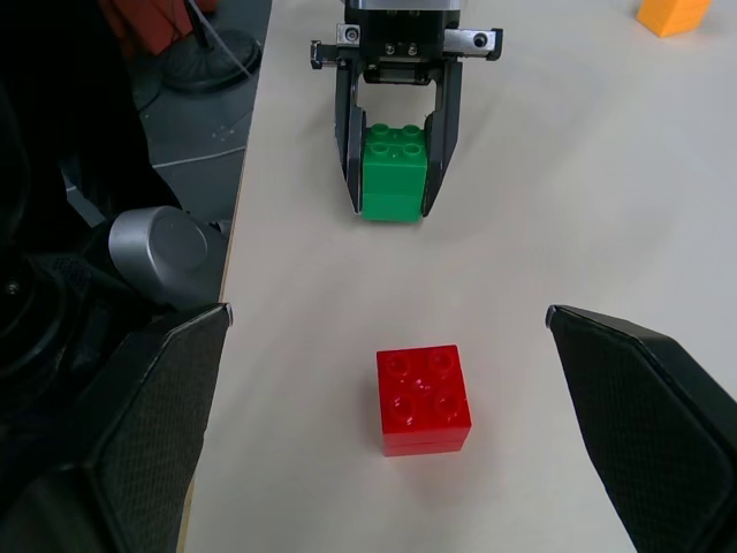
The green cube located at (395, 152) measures 3 cm across.
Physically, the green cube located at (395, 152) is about 5 cm in length.
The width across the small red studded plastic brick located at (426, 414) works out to 3 cm.
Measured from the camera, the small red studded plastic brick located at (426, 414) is 16 cm away.
